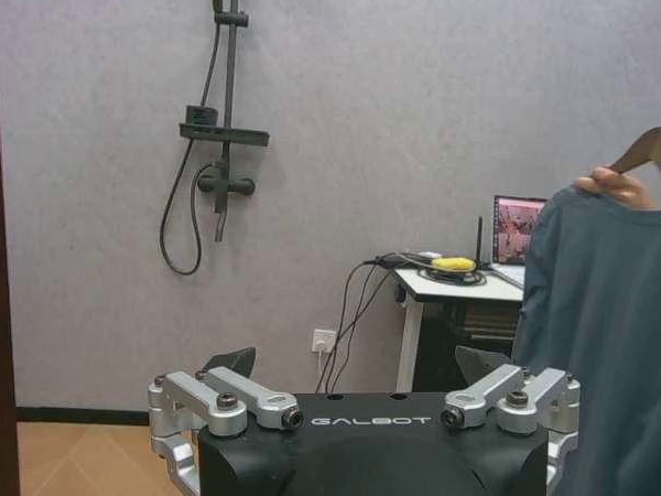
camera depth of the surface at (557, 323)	0.74 m.
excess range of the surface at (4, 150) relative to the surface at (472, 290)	0.28 m.
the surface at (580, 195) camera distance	0.76 m.
